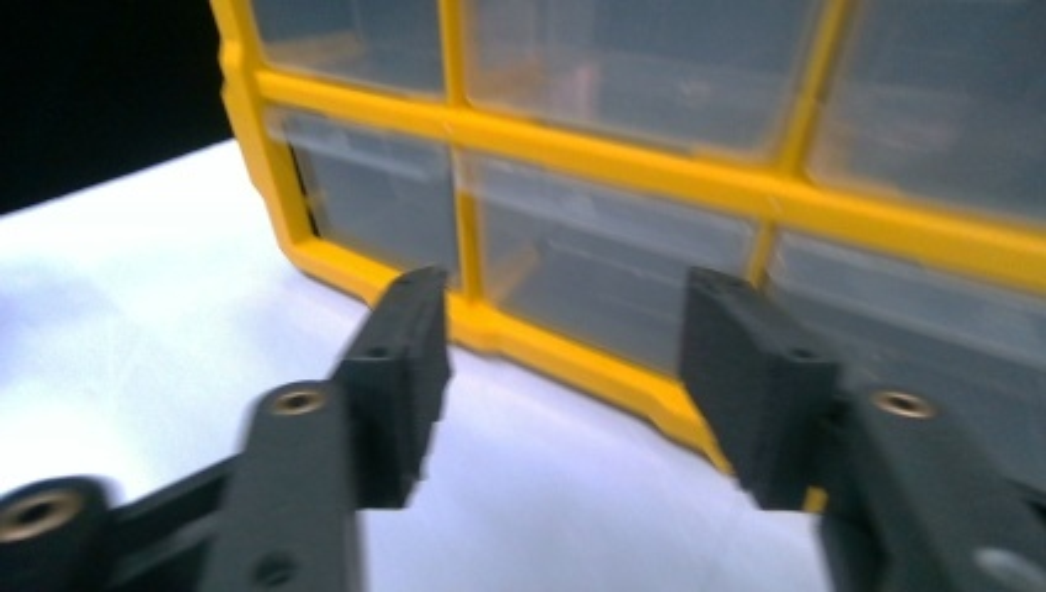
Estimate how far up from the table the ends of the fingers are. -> 0.118 meters
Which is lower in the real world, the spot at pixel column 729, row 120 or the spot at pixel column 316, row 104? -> the spot at pixel column 316, row 104
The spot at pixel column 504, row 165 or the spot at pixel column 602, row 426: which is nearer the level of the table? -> the spot at pixel column 602, row 426
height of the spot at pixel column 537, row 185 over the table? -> 0.104 meters
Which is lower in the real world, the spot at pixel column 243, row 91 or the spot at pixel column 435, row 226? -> the spot at pixel column 435, row 226
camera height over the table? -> 0.191 meters
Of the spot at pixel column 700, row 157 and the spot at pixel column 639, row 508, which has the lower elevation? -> the spot at pixel column 639, row 508
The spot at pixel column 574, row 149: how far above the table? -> 0.120 meters
